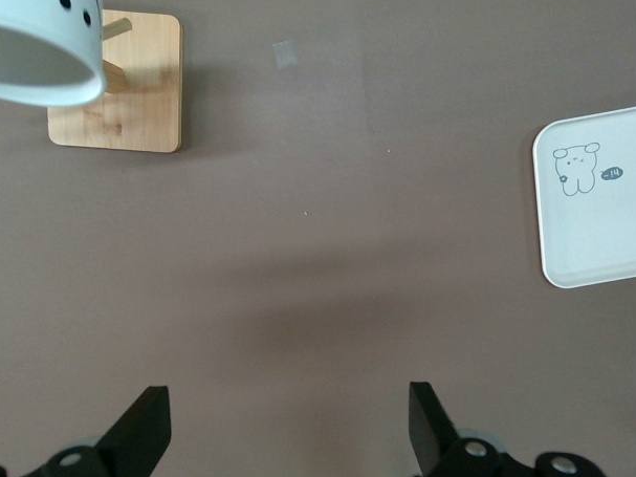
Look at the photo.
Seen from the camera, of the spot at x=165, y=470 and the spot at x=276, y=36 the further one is the spot at x=165, y=470.
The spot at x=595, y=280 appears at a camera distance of 541 mm.
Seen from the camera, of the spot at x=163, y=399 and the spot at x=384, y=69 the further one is the spot at x=384, y=69.
